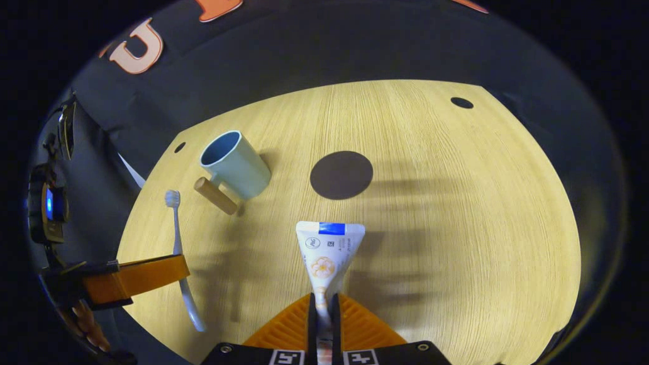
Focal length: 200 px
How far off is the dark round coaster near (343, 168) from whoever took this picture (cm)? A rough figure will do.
27

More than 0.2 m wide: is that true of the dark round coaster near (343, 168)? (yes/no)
No

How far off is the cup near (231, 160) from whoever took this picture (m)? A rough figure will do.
0.22

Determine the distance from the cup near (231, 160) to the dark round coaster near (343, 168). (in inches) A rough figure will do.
6

